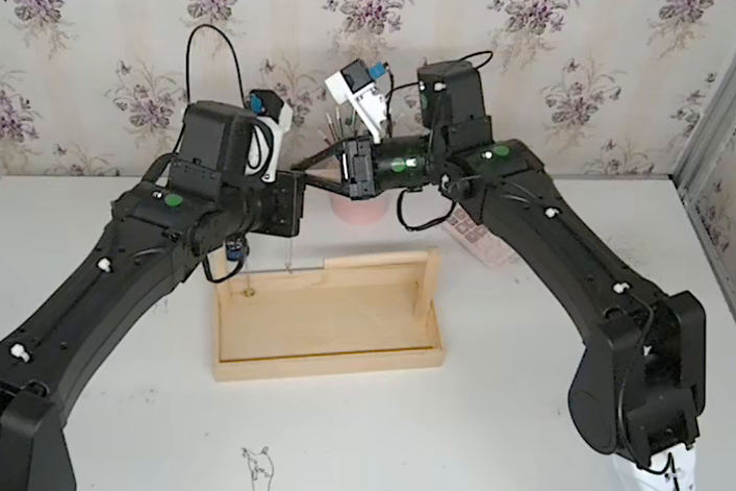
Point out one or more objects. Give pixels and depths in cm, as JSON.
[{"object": "wooden jewelry display stand", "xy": [380, 316], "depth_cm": 106.3}]
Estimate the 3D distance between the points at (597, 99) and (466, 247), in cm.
30.9
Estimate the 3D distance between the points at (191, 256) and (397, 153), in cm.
29.1
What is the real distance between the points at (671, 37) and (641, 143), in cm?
20.4
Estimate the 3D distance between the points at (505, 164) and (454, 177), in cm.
5.0
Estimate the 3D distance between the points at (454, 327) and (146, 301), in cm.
58.7
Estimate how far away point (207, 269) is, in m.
0.742
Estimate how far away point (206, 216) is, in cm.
64.8
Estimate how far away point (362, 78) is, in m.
0.814
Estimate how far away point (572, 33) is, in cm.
108.7
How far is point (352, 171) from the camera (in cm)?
82.5
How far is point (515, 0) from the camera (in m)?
1.054
